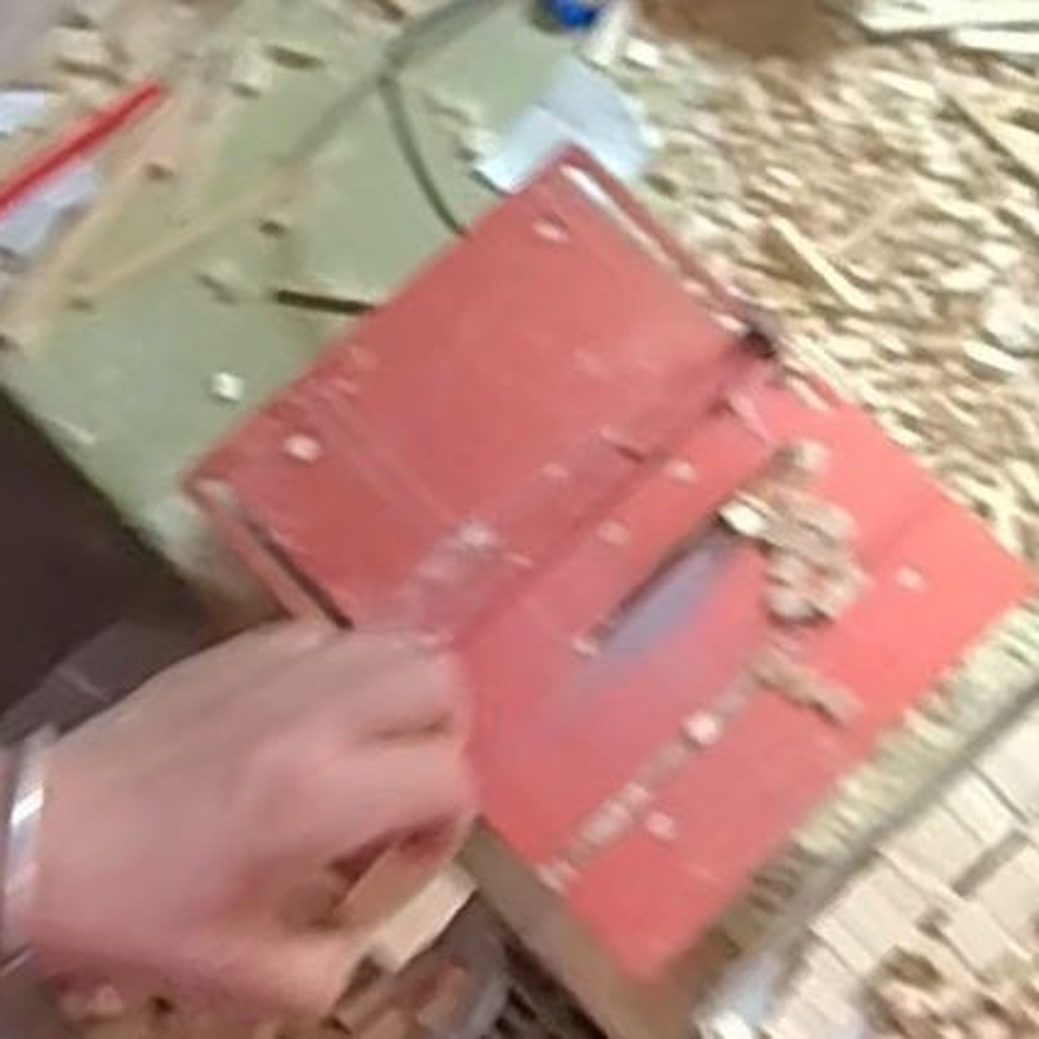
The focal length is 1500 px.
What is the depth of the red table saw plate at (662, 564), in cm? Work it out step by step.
Endpoints: (368, 313), (839, 779)
True size ~ 23.7 cm
Size in the image = sqrt((839 - 368)**2 + (779 - 313)**2) = 663 px
Distance from the camera = focal length * true size / size in the image = 1500 * 23.7 / 663 = 53.6 cm
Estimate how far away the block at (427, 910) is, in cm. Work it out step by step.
Endpoints: (370, 964), (469, 874)
True size ~ 4.2 cm
Size in the image = sqrt((469 - 370)**2 + (964 - 874)**2) = 134 px
Distance from the camera = focal length * true size / size in the image = 1500 * 4.2 / 134 = 47.0 cm
